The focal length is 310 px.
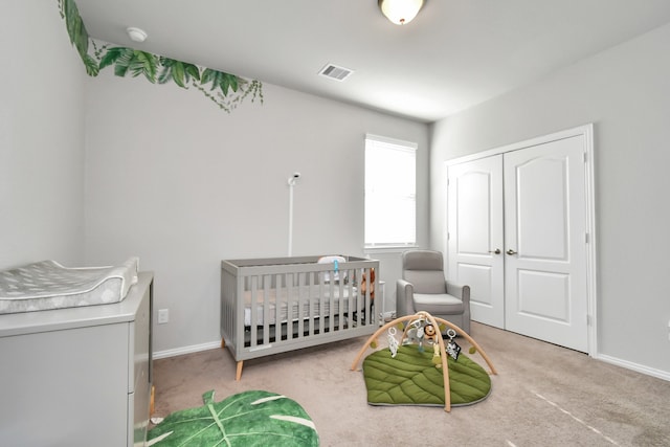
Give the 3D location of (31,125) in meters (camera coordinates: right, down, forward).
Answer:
(-1.38, -0.45, 1.39)

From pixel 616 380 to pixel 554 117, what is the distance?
2201mm

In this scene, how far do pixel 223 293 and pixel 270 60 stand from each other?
6.67ft

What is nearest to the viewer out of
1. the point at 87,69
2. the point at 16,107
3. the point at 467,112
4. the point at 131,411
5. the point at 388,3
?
the point at 131,411

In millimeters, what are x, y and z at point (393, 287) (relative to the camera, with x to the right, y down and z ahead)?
(720, 791, 3799)

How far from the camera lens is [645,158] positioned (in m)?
2.31

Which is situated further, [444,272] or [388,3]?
[444,272]

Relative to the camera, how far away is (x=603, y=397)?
192 cm

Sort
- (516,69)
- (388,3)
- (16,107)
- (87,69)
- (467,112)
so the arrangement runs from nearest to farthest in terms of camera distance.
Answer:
(16,107) → (388,3) → (87,69) → (516,69) → (467,112)

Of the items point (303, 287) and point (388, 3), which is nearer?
point (388, 3)

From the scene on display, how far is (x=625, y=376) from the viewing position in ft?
7.26

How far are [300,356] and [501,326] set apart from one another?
2171 mm

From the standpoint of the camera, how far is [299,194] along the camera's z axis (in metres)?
3.17

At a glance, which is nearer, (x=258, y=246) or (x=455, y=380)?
(x=455, y=380)

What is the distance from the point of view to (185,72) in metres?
2.65

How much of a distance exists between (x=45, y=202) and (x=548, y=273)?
3772mm

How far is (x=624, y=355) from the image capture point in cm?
238

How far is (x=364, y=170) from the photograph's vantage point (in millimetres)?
3627

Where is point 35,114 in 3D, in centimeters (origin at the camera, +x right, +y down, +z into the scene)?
(-139, -51, 142)

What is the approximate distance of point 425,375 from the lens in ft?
6.98

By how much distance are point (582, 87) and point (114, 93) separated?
387cm

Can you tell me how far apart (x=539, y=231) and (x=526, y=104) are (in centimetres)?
128

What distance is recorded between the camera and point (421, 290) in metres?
3.35
